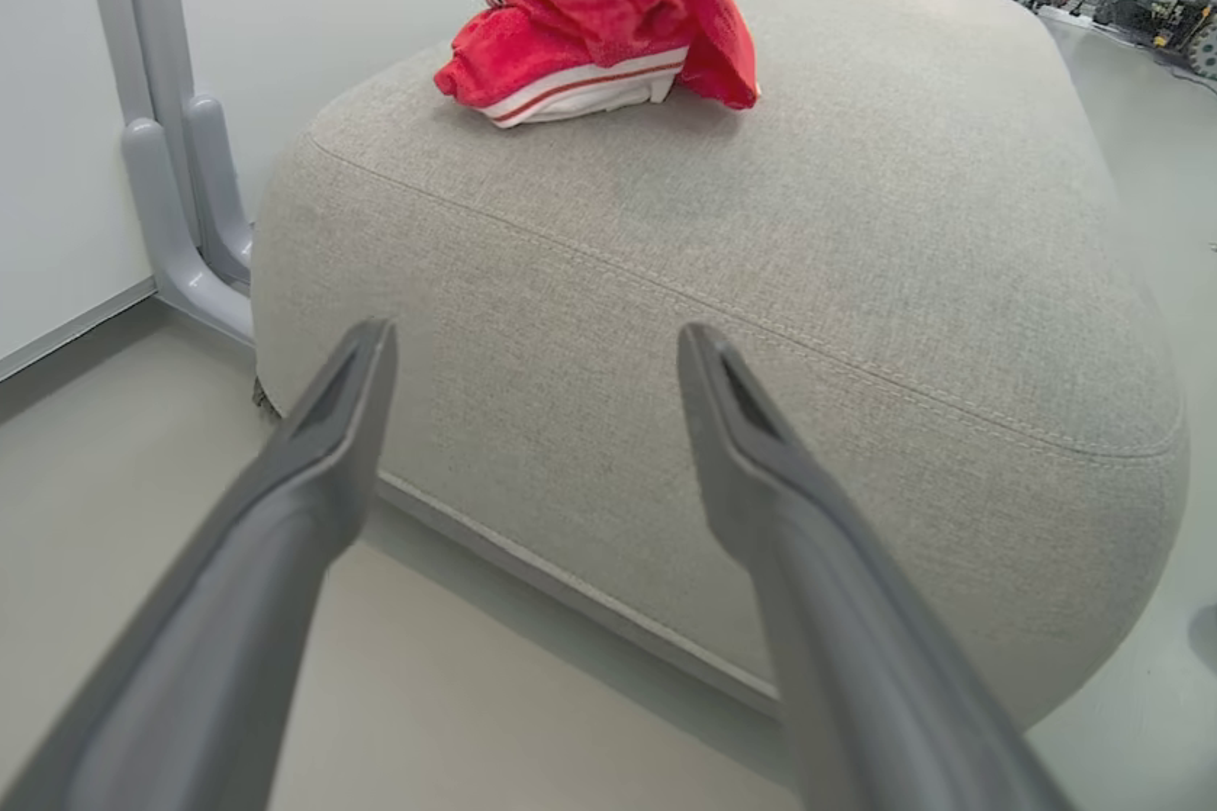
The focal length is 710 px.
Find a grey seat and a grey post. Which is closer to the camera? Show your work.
Grey seat: pixel (744, 244), depth ≈ 36.9 cm
Grey post: pixel (167, 97), depth ≈ 64.6 cm
Compare the depths: 36.9 < 64.6
Answer: grey seat
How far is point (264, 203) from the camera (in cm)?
47.5
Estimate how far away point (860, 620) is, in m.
0.061
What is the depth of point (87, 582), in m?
0.526
